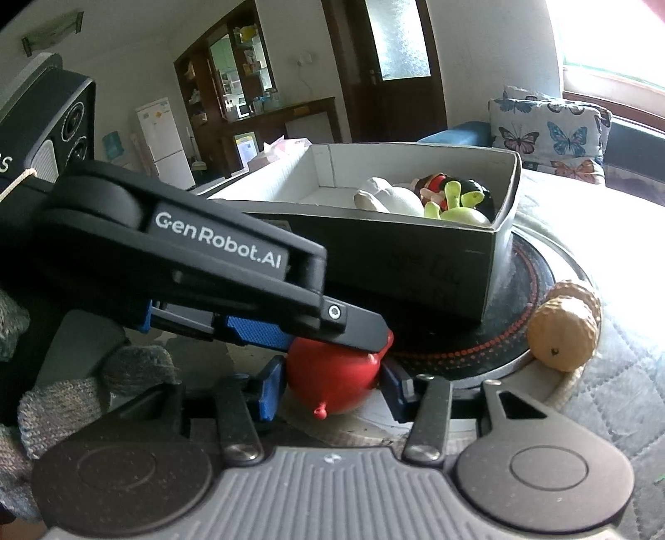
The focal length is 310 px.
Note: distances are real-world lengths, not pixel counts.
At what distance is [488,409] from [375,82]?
2.683 metres

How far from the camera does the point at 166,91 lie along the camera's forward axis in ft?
11.105

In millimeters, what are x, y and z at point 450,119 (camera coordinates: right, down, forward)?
(767, -1096, 1691)

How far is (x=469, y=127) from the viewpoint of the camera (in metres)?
1.334

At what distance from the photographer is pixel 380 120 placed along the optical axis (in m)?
2.278

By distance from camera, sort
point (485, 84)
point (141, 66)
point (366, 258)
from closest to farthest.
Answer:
point (366, 258), point (485, 84), point (141, 66)

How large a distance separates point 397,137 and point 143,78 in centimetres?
380.0

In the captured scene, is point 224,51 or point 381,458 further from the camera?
point 224,51

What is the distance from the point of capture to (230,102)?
3.615m

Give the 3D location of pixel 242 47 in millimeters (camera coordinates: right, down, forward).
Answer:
(-990, -2666, 2544)

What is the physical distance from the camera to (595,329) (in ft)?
0.401

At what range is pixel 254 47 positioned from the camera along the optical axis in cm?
250.5

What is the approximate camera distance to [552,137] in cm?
101.9

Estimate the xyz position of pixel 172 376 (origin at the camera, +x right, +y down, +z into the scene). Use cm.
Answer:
(-5.9, 3.3, 10.0)

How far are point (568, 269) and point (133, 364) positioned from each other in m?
0.303

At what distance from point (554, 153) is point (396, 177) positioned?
124.0 centimetres

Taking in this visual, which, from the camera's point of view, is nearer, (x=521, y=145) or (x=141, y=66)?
(x=521, y=145)

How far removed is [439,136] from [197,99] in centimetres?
402.7

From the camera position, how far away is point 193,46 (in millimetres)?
2862

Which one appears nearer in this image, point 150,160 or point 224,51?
point 224,51

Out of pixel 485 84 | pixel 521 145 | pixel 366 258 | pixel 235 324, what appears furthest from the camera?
pixel 485 84

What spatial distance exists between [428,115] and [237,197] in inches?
84.42

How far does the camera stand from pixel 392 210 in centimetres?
23.8
